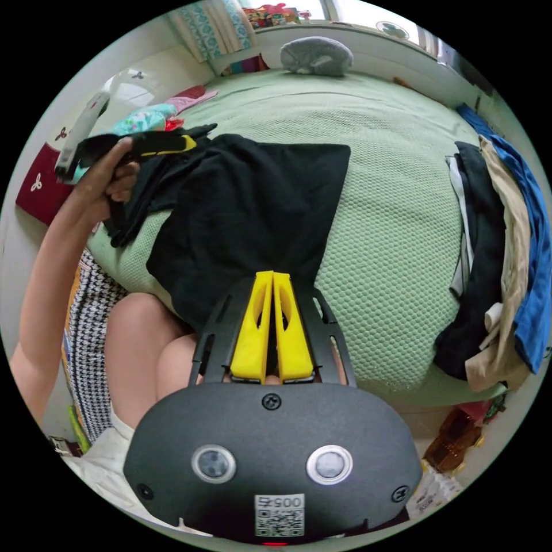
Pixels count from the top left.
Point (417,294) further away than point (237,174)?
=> No.
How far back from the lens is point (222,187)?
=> About 211 millimeters.
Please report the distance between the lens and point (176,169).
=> About 254 millimeters.
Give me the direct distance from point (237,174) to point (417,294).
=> About 290 millimeters.
